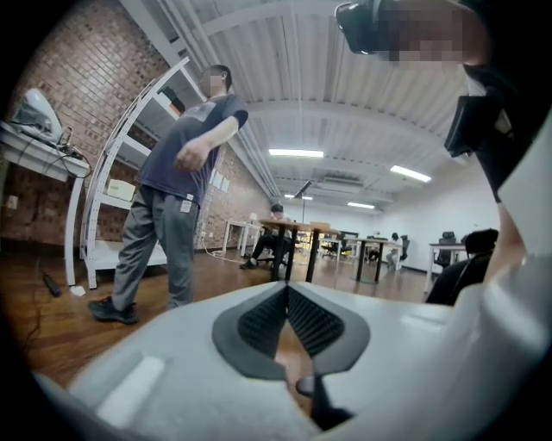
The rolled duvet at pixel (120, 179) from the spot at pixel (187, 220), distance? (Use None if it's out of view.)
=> None
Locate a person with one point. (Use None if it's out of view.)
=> (173, 190)
